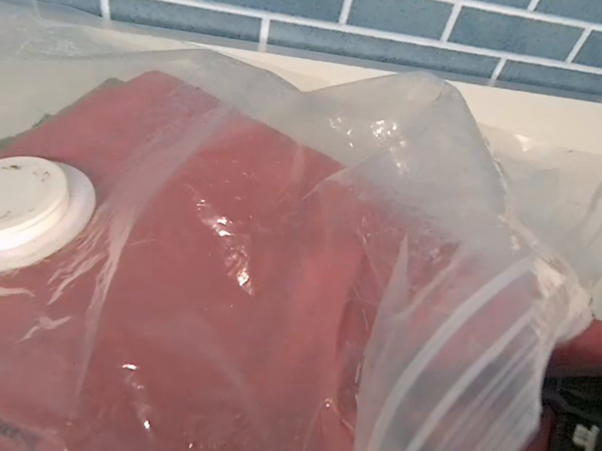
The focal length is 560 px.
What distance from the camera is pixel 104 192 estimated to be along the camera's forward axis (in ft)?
0.709

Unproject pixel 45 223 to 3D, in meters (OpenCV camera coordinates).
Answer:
(-0.084, -0.001, 0.195)

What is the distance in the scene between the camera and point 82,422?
0.170 metres

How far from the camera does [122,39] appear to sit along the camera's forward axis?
0.407m

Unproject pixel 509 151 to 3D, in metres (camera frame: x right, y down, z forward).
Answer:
(0.166, -0.055, 0.428)

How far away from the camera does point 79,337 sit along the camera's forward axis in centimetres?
18.1

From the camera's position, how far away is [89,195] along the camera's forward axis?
0.211m

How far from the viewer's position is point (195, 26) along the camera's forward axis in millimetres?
454

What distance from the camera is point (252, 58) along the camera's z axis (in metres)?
0.433

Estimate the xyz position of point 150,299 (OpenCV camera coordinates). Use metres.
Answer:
(-0.049, 0.023, 0.192)

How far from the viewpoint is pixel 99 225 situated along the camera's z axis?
20.5 cm

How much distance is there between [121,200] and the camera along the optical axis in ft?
0.703
